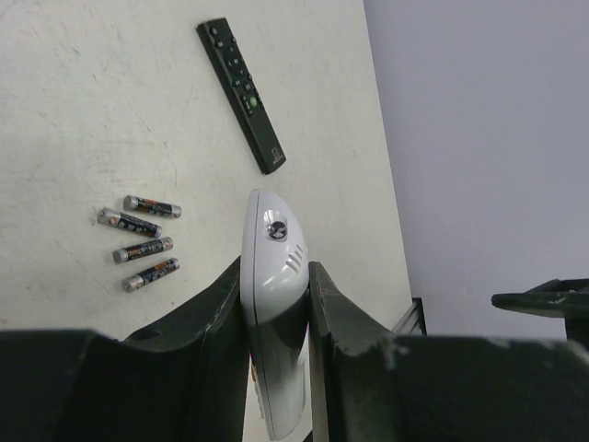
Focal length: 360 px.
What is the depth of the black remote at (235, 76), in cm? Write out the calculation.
Actual size ≈ 14.8 cm
Opposite edges: (210, 21), (277, 168)
Apparent size = √((277 - 210)² + (168 - 21)²) = 162 px
Distance = focal length × actual size / apparent size = 360 × 14.8 / 162 = 32.9 cm
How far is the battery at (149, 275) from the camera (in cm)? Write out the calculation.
Actual size ≈ 4.3 cm
Opposite edges: (123, 287), (178, 262)
Apparent size = √((178 - 123)² + (287 - 262)²) = 60 px
Distance = focal length × actual size / apparent size = 360 × 4.3 / 60 = 25.8 cm
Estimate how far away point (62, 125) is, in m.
0.217
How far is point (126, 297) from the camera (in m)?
0.239
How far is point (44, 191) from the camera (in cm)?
20.5
